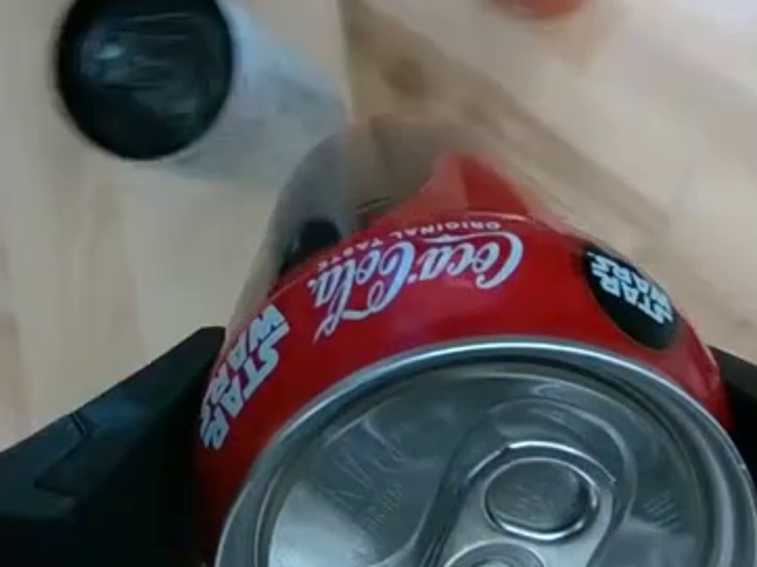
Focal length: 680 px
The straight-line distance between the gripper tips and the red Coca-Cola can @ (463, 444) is 4 cm.
